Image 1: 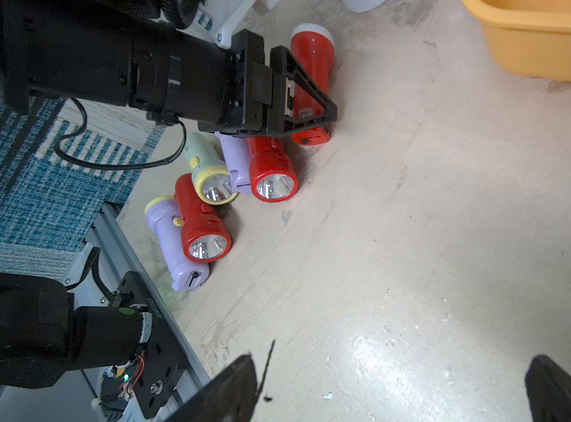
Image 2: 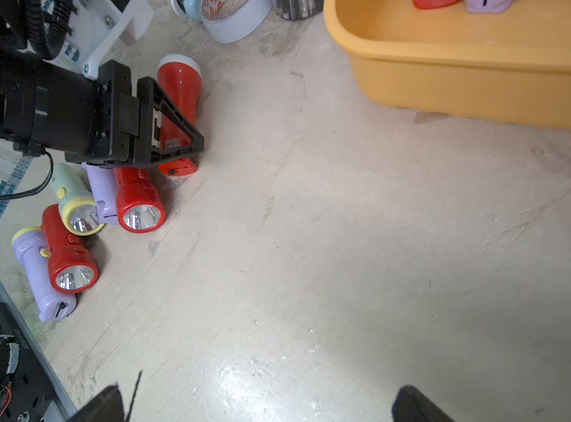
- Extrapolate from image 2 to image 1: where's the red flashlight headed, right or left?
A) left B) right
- B
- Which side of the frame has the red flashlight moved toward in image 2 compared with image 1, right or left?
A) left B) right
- A
